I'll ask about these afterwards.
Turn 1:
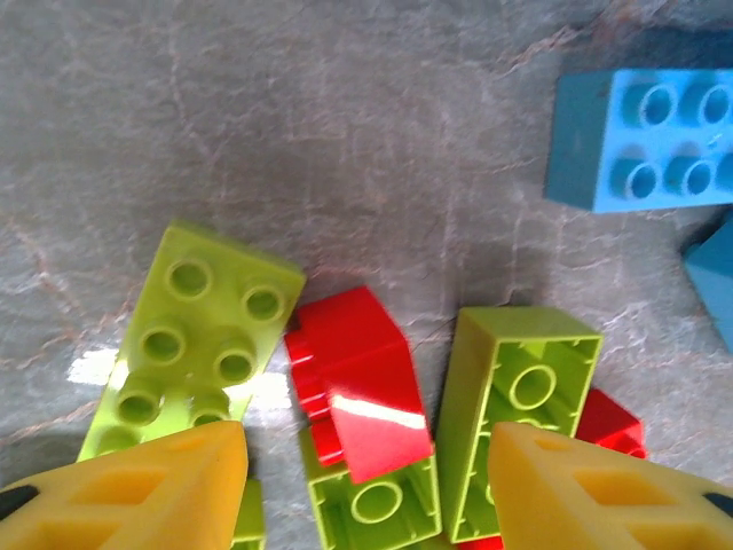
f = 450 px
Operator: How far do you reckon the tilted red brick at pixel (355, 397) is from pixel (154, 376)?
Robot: 1.8 inches
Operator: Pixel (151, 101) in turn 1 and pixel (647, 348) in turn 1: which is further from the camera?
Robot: Pixel (647, 348) in turn 1
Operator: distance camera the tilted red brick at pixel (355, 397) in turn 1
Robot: 3.6 inches
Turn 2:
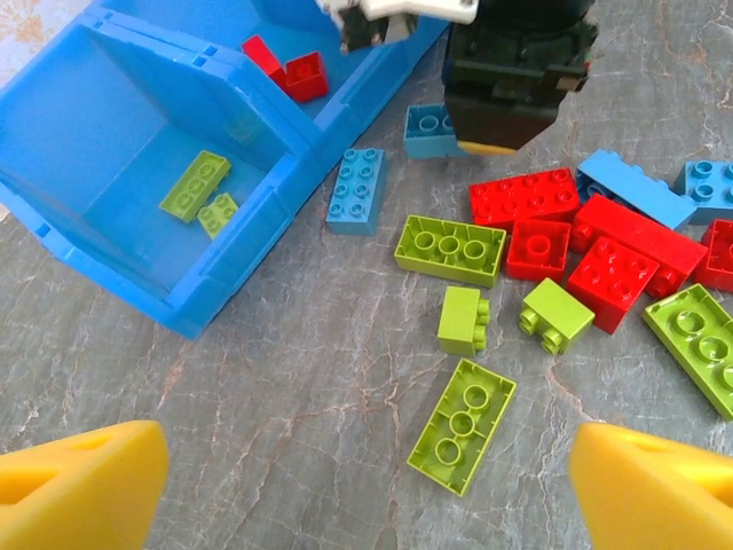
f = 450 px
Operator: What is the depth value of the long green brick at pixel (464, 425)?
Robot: 9.6 inches
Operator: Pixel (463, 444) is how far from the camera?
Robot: 9.4 inches
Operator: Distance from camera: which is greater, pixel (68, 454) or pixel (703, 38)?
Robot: Pixel (703, 38)
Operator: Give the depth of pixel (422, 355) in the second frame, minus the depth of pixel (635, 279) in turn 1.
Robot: 5.4 inches
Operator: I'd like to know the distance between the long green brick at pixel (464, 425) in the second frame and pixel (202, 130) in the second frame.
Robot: 12.9 inches
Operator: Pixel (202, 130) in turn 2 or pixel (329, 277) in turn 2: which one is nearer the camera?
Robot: Pixel (329, 277) in turn 2
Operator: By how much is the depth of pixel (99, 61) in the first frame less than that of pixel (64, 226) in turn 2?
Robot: 8.2 inches
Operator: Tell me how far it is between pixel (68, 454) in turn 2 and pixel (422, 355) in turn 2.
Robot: 8.8 inches
